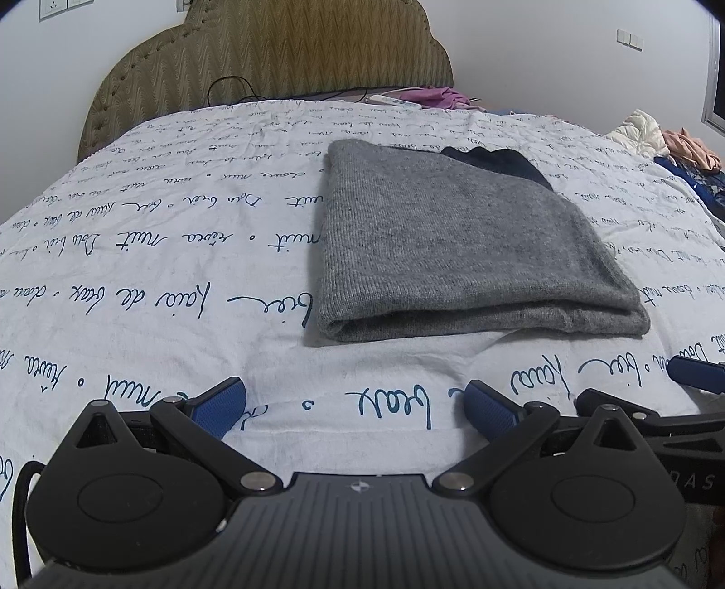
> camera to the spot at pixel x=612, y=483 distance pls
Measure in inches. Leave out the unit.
1.9
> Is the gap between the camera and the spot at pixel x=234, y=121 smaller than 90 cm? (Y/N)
Y.
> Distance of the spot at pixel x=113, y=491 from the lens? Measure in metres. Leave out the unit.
0.046
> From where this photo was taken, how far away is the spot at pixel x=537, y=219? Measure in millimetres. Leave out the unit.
206
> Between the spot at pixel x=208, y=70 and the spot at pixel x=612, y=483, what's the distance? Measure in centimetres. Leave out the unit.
116.7
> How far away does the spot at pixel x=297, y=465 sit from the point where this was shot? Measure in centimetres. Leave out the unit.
11.3
